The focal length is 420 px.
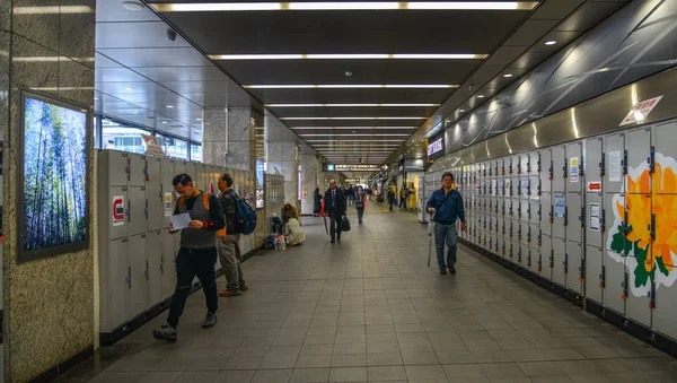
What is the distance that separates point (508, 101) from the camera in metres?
9.21

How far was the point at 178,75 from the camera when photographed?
27.4 feet

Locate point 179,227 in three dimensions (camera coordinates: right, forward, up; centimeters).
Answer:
(-166, 438, -38)

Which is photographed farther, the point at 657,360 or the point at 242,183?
the point at 242,183

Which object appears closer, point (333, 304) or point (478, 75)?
point (333, 304)

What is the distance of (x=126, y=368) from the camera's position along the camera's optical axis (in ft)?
12.8

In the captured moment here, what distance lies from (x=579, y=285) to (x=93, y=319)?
5.94 m

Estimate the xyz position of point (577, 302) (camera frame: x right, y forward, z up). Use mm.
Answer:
(3289, 5773, -1524)

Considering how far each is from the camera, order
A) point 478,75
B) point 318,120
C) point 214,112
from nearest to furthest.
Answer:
point 478,75 → point 214,112 → point 318,120

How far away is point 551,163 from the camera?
6434 millimetres

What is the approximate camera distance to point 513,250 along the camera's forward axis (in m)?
8.12

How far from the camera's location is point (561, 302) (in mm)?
5992

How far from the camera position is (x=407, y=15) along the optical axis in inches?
221

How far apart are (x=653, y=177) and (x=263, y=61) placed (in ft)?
19.9

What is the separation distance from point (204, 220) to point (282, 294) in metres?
2.44

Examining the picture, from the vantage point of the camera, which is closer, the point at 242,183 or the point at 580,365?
the point at 580,365

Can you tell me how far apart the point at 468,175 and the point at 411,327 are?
7.17 meters

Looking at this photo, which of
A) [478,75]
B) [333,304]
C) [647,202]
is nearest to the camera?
[647,202]

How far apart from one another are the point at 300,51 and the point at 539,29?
372 centimetres

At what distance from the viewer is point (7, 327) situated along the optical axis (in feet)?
10.4

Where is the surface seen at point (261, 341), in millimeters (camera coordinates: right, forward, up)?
(-837, 4539, -1626)

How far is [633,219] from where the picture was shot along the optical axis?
4.54 m

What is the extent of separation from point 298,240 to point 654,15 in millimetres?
9554
